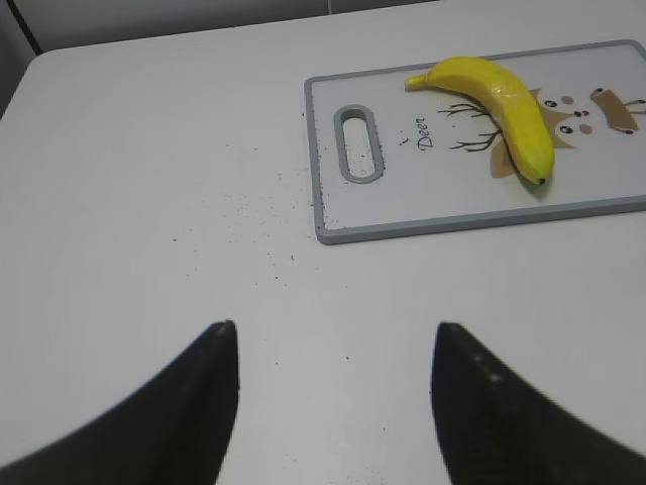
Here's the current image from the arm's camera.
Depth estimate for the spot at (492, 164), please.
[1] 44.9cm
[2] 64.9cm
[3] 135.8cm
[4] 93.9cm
[1]
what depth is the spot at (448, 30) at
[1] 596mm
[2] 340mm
[1]
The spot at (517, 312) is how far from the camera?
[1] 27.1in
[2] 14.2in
[2]
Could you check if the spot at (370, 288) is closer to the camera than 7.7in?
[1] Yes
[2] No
[2]
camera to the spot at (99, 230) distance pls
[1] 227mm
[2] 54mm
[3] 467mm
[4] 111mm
[3]
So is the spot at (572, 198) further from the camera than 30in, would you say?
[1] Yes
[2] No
[2]
